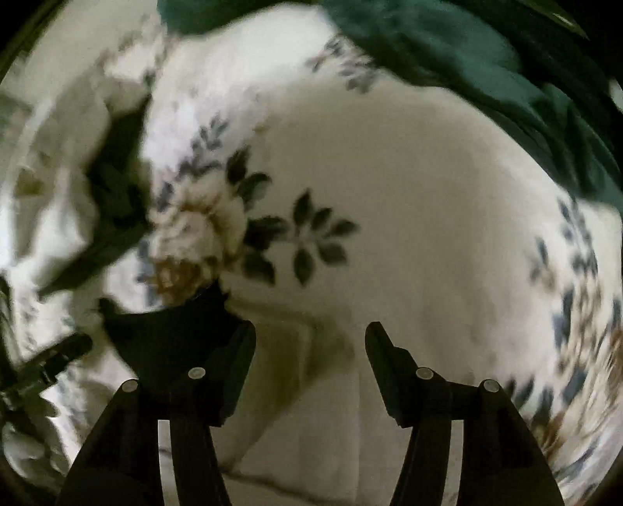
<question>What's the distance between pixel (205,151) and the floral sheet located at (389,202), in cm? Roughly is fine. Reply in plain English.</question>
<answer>Straight-line distance, pixel (205,151) to the floral sheet located at (389,202): 18 centimeters.</answer>
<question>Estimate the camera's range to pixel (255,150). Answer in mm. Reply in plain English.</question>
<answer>Relative to the camera, pixel (255,150) sits at a depth of 186 millimeters.</answer>
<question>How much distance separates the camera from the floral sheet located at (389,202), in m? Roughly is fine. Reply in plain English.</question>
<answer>The camera sees the floral sheet located at (389,202) at a depth of 0.16 meters.</answer>
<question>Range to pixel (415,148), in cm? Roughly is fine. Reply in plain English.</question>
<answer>Pixel (415,148) sits 15 centimeters from the camera.</answer>
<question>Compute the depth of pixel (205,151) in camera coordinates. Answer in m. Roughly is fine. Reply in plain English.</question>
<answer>The depth of pixel (205,151) is 0.20 meters.</answer>
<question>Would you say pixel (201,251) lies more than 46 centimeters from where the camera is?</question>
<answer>No.</answer>
